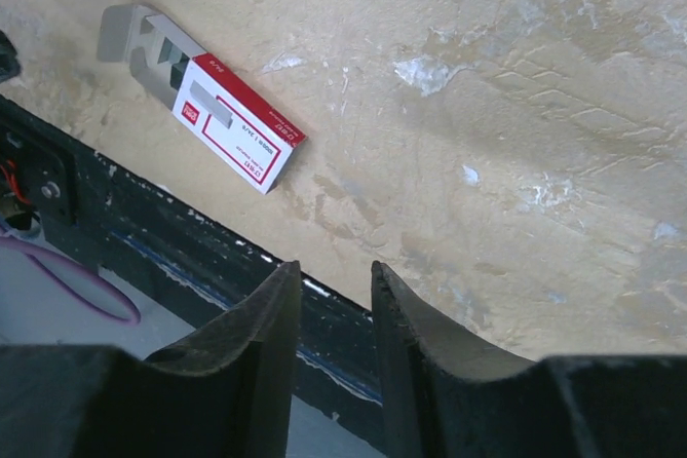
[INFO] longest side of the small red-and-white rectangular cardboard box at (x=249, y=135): 6.8 centimetres
